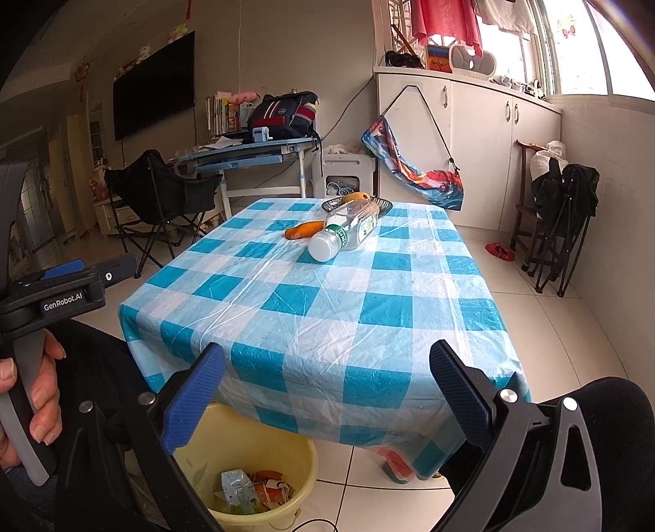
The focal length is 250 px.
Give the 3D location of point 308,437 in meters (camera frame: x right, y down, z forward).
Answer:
(-0.027, 0.227, 0.298)

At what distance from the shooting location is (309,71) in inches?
48.96

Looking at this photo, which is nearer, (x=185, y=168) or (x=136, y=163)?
(x=136, y=163)

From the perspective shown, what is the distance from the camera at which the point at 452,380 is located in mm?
87

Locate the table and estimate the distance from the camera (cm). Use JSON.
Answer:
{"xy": [328, 311], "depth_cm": 26.9}

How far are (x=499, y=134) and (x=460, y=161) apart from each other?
1.062ft

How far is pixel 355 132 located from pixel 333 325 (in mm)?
1522

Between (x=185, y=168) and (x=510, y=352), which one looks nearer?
(x=510, y=352)

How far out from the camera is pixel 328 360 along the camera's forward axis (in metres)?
0.208

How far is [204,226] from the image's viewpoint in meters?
1.639

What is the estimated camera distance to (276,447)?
0.358 m

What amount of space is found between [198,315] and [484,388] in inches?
11.11

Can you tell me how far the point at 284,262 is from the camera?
0.367 meters

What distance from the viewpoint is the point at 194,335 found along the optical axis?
9.37 inches

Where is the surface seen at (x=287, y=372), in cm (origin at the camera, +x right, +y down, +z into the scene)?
(-3.5, 8.8, 21.2)

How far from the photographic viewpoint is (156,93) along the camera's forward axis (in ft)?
4.423

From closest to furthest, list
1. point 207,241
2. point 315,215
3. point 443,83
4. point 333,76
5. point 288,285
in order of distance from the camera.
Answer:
point 288,285 < point 207,241 < point 315,215 < point 443,83 < point 333,76

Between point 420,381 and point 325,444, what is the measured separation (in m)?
0.447
